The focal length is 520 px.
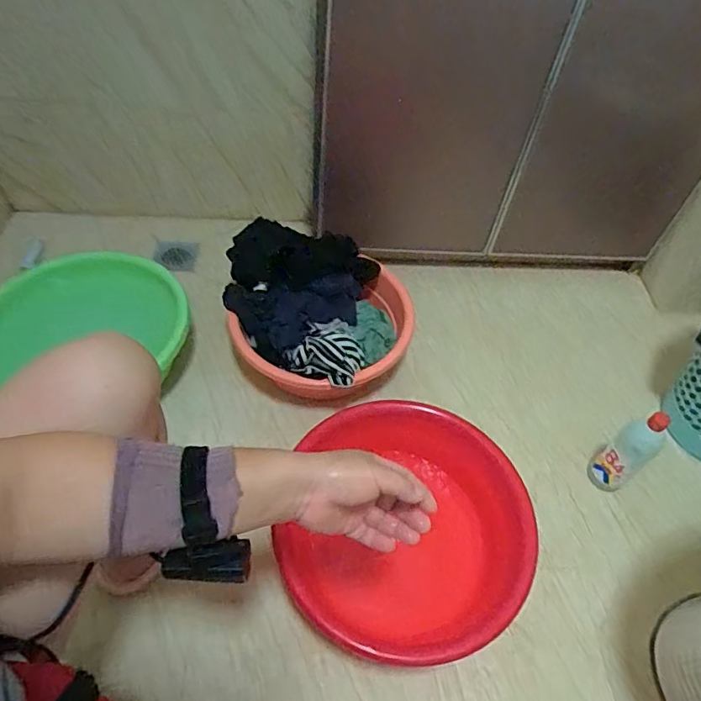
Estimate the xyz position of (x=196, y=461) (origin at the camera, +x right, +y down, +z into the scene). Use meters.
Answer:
(-0.124, 0.090, 0.416)

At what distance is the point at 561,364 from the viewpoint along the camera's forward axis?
3.424 feet

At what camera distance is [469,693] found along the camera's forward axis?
71.7cm

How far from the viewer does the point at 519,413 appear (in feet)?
3.235

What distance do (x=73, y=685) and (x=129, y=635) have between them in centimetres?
33.1

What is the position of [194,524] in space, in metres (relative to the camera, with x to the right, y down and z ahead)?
(-0.121, 0.135, 0.401)

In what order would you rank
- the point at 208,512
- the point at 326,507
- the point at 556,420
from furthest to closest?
the point at 556,420 > the point at 326,507 > the point at 208,512

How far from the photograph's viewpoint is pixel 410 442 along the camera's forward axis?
0.849m

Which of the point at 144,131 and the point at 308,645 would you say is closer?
the point at 308,645

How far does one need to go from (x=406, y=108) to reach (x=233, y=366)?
0.641 metres

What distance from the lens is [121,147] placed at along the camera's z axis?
120.2 centimetres

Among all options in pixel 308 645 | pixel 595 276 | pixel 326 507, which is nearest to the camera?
pixel 326 507

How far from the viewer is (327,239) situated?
101.7 cm

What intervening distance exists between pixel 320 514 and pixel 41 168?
119.7 cm

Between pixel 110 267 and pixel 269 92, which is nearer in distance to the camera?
pixel 110 267

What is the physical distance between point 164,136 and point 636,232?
108.3 cm

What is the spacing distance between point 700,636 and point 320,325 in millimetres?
698

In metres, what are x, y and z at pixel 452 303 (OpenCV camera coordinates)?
(0.221, -0.101, 1.120)

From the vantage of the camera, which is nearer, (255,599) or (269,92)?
(255,599)

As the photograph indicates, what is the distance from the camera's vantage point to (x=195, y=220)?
1.316 meters

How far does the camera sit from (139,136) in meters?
1.189

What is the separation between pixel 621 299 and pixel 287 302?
73.3cm

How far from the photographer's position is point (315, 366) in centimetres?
85.4
